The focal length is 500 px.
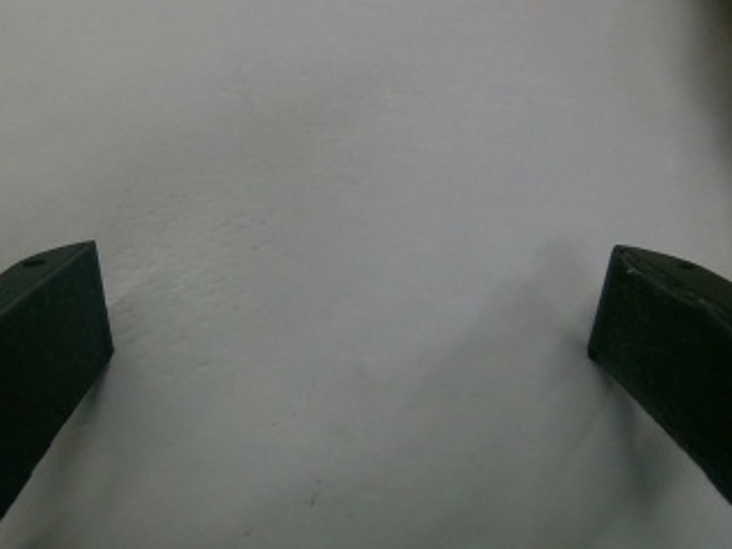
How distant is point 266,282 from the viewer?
10.3 centimetres

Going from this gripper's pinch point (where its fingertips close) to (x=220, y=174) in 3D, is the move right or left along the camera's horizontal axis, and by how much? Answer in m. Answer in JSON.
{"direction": "left", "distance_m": 0.028}

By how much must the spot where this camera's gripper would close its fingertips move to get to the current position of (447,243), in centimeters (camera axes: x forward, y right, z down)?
(0.5, 2.3, -0.2)

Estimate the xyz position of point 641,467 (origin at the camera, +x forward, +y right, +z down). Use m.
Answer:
(0.097, 0.051, 0.036)

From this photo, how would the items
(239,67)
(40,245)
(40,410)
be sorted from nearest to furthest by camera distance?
(40,410), (40,245), (239,67)

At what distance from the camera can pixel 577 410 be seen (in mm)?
100

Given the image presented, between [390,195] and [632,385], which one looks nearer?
[632,385]

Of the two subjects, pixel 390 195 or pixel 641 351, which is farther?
pixel 390 195

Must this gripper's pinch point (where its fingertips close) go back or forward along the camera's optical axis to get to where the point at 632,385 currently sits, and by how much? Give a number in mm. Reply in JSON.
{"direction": "back", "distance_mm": 27}

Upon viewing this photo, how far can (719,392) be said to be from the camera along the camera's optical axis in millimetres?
64

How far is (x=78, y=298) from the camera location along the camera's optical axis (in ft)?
0.24

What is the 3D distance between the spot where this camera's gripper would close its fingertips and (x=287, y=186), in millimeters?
21

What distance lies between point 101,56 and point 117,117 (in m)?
0.02

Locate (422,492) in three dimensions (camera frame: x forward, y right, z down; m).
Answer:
(0.090, 0.010, 0.039)

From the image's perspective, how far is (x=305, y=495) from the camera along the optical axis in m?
0.09

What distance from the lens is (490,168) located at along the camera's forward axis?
0.401 ft

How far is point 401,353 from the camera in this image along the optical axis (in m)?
0.10

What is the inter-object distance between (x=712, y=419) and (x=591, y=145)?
0.270 ft

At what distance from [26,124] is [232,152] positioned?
0.168 ft

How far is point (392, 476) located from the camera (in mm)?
91

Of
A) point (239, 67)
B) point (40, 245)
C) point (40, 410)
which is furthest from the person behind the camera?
point (239, 67)

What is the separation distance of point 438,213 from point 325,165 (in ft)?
0.09

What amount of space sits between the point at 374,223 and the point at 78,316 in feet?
0.21

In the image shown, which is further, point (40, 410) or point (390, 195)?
point (390, 195)

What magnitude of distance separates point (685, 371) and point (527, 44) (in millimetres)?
105

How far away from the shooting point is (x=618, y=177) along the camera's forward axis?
0.13 m

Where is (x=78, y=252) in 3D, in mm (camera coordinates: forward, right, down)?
(75, -46, -4)
